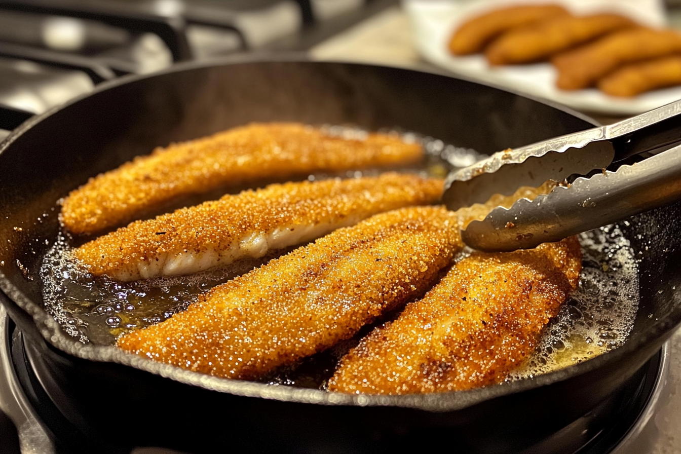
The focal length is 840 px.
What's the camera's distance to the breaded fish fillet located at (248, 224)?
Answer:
34.8cm
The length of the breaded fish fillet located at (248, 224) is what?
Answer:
15.5cm
